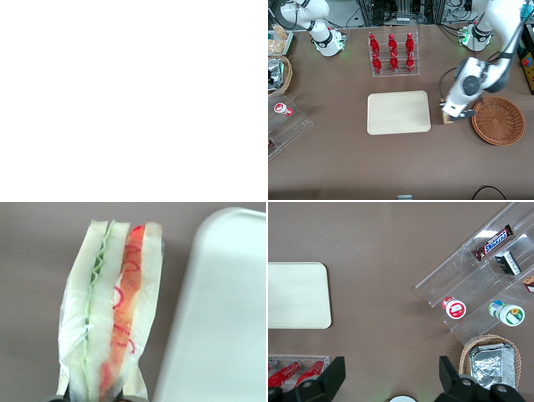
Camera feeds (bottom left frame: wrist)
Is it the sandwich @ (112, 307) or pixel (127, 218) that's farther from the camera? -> pixel (127, 218)
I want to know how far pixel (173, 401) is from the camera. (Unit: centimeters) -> 34.3 centimeters
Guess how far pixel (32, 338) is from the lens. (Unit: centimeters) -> 31.8 centimeters
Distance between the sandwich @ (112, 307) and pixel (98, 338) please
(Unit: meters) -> 0.016 meters
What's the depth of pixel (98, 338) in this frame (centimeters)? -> 13.0 centimeters
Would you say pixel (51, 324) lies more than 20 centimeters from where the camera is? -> yes
